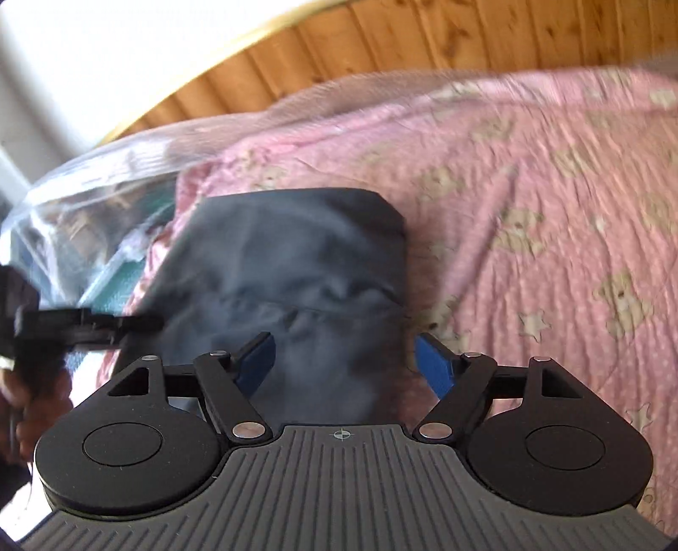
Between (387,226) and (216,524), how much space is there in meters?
0.288

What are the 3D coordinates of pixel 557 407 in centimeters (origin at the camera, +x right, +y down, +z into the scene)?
(5.2, 3.1, 6.0)

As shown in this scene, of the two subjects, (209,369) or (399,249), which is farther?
(399,249)

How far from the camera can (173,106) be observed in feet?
1.307

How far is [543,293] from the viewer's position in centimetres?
23.3

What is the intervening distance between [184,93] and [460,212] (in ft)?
1.464

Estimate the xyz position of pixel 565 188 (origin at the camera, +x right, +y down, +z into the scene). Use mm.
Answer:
(253, -107, 285)

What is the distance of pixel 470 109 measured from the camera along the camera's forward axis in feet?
1.343

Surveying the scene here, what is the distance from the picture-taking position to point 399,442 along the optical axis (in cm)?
5.6

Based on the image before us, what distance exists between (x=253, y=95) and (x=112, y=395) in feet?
1.532

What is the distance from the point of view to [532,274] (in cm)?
24.9

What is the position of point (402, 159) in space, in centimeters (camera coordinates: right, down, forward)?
(8.1, -17.1, 41.5)

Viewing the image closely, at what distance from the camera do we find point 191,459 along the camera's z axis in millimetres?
47

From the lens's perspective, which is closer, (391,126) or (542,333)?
(542,333)

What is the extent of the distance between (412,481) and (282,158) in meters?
0.476

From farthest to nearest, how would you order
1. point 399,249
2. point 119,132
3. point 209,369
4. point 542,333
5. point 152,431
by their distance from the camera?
point 119,132, point 399,249, point 542,333, point 209,369, point 152,431

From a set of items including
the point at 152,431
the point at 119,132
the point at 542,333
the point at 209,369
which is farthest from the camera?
the point at 119,132

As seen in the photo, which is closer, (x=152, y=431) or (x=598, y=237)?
(x=152, y=431)

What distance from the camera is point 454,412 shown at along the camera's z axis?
6.6cm

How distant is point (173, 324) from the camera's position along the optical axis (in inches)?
10.62

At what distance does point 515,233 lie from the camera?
0.280 m

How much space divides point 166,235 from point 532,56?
74.5 centimetres

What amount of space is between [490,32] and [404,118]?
23.3cm
